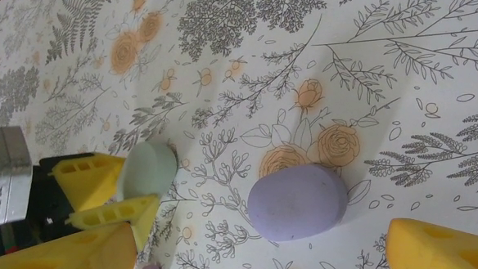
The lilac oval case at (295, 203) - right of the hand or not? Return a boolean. true
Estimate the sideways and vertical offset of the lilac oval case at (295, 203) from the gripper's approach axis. right 0.8 in; down 1.9 in
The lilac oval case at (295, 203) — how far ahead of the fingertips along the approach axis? around 2.8 in
